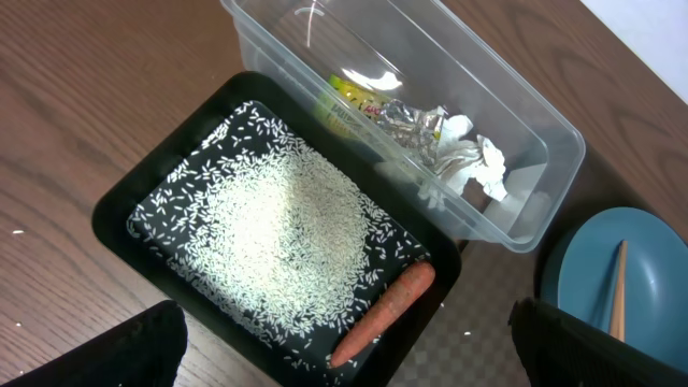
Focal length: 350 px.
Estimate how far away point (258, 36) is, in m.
0.255
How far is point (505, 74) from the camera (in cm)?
30.5
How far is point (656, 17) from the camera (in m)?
0.445
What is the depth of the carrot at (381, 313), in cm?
31.5
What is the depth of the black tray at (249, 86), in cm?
30.2
